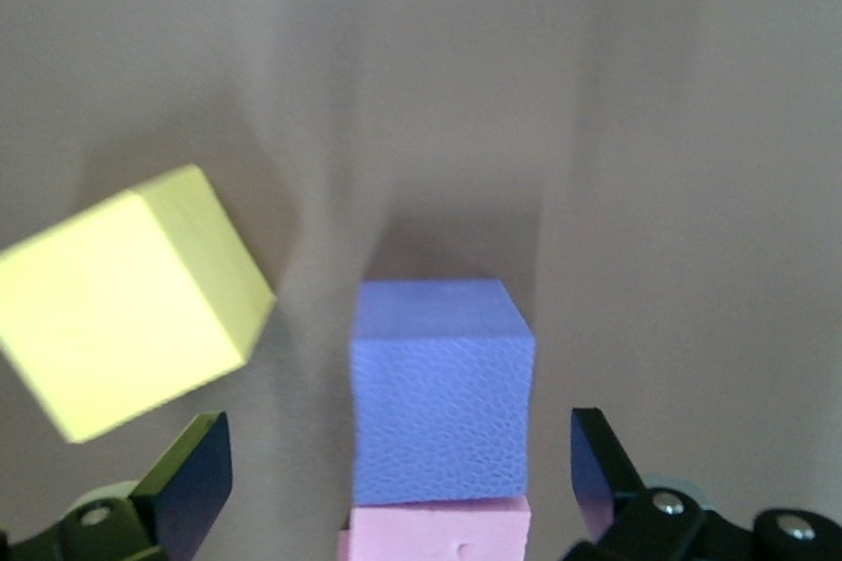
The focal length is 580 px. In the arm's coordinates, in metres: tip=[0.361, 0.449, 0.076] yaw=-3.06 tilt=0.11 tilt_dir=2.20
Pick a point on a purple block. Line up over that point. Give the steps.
Purple block: pixel (441, 389)
Where the gripper would land: (399, 379)
Error right in the image ≈ 0.014 m
Error up in the image ≈ -0.004 m
Image right, in the arm's axes = (cos(yaw), sin(yaw)) = (cos(-3.06), sin(-3.06)) = (-0.997, -0.082)
Image up, in the arm's axes = (-sin(yaw), cos(yaw)) = (0.082, -0.997)
Move = error right × image right + error up × image up = 0.014 × (-0.997, -0.082) + (-0.004) × (0.082, -0.997) = (-0.014, 0.003) m
New position = tip + move = (0.361, 0.449) + (-0.014, 0.003) = (0.347, 0.452) m
Length of the move = √((-0.014)² + 0.003²) = 0.014 m
Lined up to begin with (within 0.02 m)? 0.014 < 0.02, so yes
